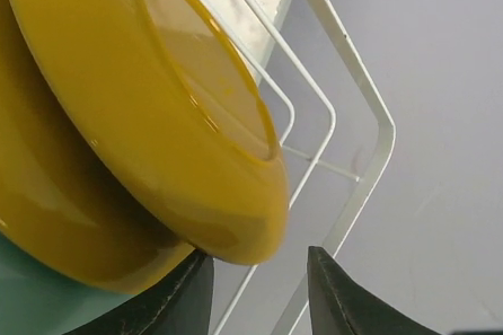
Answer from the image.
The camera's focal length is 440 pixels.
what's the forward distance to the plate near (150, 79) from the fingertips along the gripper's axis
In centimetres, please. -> 1.7 centimetres
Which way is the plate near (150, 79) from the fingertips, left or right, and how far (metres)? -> left 0.027 metres
